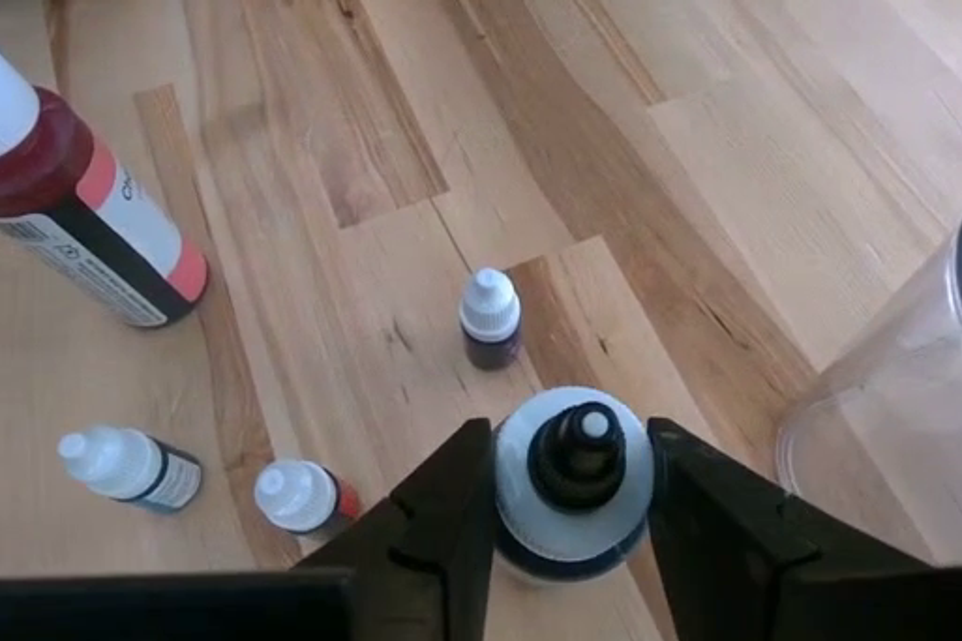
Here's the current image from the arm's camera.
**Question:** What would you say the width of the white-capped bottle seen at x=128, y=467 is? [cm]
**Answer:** approximately 1.8 centimetres

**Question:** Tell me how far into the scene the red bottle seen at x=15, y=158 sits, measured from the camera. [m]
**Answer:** approximately 0.136 metres

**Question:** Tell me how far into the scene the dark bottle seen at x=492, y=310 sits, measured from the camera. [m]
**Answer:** approximately 0.168 metres

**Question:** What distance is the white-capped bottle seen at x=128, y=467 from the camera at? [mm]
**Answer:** approximately 153 millimetres

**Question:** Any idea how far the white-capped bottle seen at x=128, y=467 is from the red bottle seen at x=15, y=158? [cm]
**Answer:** approximately 7.7 centimetres

